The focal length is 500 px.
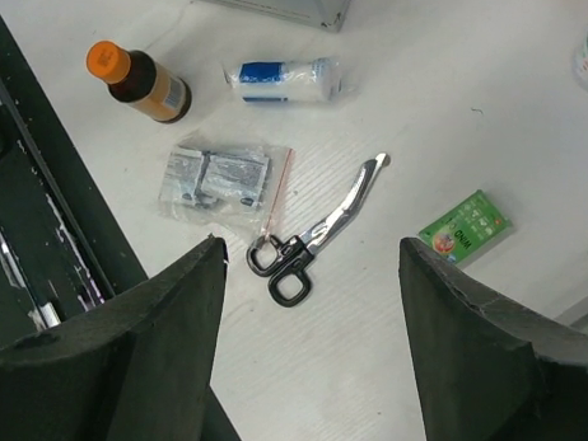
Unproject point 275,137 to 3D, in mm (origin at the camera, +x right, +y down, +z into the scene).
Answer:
(-16, -71, 425)

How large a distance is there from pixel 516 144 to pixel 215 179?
0.241m

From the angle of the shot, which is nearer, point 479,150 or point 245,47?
point 479,150

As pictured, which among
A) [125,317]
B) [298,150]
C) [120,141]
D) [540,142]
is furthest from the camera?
[120,141]

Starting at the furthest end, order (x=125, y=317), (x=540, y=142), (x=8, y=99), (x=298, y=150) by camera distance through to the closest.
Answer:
(x=8, y=99)
(x=298, y=150)
(x=540, y=142)
(x=125, y=317)

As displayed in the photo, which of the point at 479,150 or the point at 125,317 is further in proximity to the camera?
the point at 479,150

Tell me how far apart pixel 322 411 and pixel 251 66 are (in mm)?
281

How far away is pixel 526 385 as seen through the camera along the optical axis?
0.061 metres

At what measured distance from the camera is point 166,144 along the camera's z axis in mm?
456

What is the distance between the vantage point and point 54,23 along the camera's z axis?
0.510m

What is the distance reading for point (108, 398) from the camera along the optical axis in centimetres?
6.8

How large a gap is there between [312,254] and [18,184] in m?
0.306

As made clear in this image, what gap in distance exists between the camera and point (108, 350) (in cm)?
7.0

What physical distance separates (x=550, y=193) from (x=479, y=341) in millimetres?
324

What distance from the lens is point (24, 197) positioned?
0.492 metres

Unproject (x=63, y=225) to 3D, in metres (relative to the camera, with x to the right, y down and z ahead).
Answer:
(-0.217, 0.004, 0.477)

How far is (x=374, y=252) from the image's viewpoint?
390 millimetres

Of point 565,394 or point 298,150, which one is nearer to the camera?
point 565,394

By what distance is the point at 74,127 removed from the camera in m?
0.488

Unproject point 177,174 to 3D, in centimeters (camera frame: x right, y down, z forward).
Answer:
(-10.0, -4.0, 43.1)

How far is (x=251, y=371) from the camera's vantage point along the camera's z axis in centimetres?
41.0

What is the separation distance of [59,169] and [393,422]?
15.15 inches

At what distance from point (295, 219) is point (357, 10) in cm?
18.7
